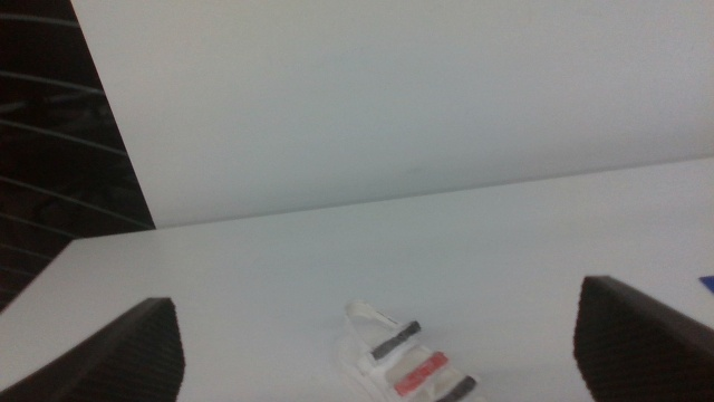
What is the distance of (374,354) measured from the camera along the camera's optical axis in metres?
0.30

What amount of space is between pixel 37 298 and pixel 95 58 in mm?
269

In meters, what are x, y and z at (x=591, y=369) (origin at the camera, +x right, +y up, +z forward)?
(0.051, -0.037, 0.113)

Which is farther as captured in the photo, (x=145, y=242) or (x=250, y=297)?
(x=145, y=242)

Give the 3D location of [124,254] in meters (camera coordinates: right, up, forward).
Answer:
(-0.271, -0.057, 0.578)

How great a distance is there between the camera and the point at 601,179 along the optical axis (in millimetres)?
581

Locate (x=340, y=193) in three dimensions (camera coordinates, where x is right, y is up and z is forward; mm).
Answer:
(-29, 13, 667)

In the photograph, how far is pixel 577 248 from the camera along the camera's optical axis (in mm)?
461

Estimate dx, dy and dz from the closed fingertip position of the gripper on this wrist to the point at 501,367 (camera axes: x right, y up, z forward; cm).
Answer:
(9.1, -8.3, 22.6)

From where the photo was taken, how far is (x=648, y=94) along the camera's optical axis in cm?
61.3

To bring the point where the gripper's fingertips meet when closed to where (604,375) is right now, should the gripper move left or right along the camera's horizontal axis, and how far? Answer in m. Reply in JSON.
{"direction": "right", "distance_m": 0.047}

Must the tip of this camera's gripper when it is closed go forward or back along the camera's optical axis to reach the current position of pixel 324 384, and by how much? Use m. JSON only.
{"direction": "forward", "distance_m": 0.234}

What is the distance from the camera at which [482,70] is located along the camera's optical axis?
59.6cm

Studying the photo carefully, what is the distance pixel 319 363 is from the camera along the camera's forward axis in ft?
1.22

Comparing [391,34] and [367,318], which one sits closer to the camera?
[367,318]

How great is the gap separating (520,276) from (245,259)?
0.892 ft

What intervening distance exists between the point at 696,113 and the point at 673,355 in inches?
26.13

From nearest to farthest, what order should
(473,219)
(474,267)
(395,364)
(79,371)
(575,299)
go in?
(79,371)
(395,364)
(575,299)
(474,267)
(473,219)

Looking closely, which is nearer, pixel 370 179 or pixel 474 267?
pixel 474 267

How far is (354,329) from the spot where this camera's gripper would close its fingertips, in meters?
0.27

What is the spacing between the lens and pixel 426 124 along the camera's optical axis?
62.5 cm

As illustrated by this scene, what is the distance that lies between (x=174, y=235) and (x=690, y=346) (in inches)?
23.23

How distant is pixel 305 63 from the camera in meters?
0.58

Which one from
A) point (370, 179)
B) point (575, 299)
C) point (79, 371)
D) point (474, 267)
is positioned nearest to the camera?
point (79, 371)

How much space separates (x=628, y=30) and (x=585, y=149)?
14.6 cm

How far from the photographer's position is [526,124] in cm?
62.9

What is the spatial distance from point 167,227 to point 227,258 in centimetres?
19.6
